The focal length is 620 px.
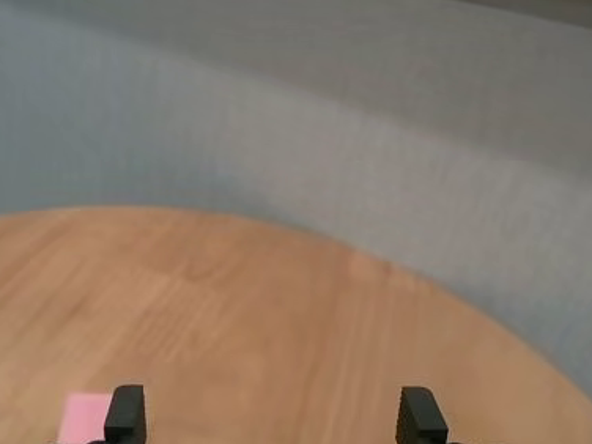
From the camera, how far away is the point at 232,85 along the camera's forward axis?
535mm

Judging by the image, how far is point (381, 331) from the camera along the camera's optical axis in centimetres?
44.5

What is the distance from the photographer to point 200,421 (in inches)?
13.67

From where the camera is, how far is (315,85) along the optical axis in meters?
0.499

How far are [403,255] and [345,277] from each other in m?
0.056

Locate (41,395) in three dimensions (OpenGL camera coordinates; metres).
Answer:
(-0.146, -0.100, -0.341)

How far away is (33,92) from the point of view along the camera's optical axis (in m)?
0.658

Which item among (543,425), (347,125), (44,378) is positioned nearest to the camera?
(44,378)

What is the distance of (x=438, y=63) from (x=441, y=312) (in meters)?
0.180

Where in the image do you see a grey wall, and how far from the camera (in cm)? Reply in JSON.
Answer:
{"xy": [247, 95], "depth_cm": 53.1}

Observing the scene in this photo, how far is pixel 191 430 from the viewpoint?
0.339 meters

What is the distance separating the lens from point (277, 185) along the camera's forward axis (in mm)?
552

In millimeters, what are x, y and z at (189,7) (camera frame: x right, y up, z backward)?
(-91, 182, -525)

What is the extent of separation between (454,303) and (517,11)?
212 mm

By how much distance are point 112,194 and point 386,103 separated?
327 mm

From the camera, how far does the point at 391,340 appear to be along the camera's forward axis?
438 mm

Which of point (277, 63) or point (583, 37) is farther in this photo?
point (277, 63)

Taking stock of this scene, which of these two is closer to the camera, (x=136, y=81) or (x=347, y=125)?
(x=347, y=125)
